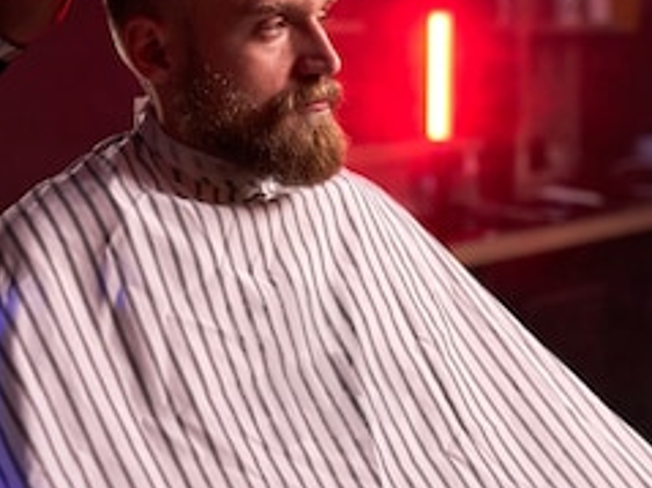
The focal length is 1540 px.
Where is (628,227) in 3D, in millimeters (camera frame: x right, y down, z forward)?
(766, -42, 3866)

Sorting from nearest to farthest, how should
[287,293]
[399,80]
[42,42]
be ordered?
[287,293], [42,42], [399,80]

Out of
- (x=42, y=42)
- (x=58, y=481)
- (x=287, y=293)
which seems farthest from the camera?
(x=42, y=42)

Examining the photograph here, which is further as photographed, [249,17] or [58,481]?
[249,17]

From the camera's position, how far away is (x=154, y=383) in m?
1.52

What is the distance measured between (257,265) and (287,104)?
179mm

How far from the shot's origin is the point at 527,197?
4.04 meters

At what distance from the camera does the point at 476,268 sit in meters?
3.70

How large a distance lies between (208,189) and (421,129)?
2.21 metres

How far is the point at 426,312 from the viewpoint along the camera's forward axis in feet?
5.77

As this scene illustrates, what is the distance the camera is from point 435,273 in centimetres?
182

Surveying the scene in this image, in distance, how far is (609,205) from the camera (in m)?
3.95

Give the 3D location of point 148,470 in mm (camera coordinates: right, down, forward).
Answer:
(-166, 212, 1460)

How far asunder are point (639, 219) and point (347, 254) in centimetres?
229

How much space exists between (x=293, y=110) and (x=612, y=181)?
2.78 m

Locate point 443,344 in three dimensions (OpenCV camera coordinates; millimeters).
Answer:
(132, 113, 1725)

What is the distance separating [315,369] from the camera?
5.32 feet

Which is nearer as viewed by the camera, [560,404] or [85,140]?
[560,404]

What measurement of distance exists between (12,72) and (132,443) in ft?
5.23

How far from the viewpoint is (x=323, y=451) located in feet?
5.12

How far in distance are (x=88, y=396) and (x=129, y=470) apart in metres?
0.08

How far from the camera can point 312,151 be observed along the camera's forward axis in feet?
5.55
